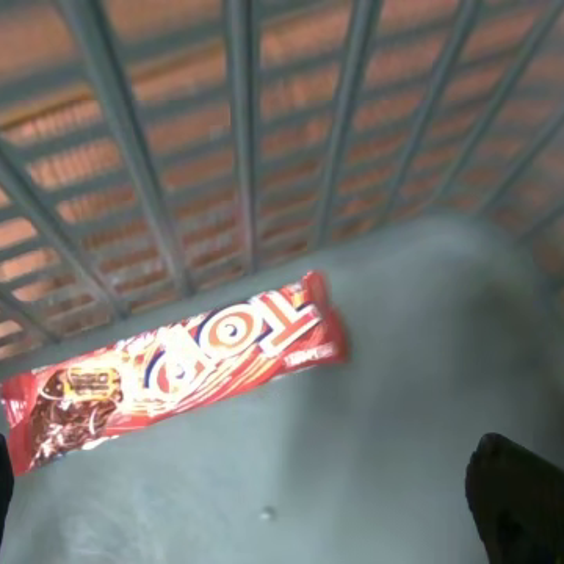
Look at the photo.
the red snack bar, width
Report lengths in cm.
Looks like 4.2 cm.
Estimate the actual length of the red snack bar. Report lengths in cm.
Maybe 17.4 cm.
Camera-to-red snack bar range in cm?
Depth: 24.6 cm.
